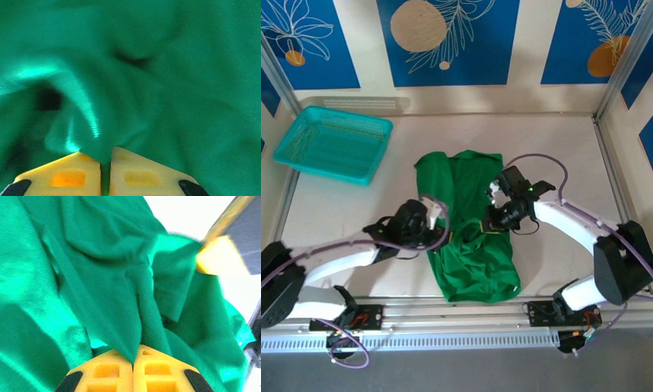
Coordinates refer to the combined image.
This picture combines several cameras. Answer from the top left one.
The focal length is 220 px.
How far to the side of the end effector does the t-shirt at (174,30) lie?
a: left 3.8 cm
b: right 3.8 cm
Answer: b
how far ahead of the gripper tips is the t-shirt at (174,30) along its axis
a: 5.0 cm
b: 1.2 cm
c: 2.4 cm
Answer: a
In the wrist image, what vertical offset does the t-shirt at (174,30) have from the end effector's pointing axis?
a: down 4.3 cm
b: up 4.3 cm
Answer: b
